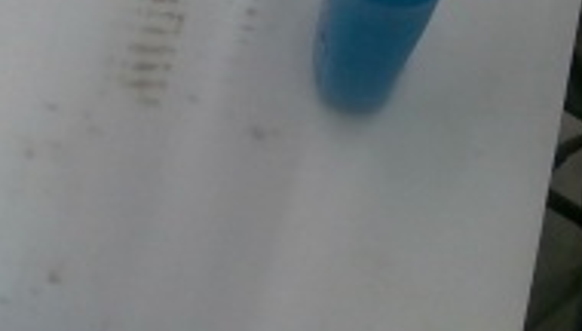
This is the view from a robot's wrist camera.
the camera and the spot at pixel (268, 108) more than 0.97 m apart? no
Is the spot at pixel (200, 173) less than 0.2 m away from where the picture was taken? no
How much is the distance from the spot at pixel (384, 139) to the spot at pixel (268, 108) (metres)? Just about 0.069 m.
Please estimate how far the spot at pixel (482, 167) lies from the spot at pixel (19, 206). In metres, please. Around 0.268 m.
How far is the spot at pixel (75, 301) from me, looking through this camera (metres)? The depth is 0.366 m.
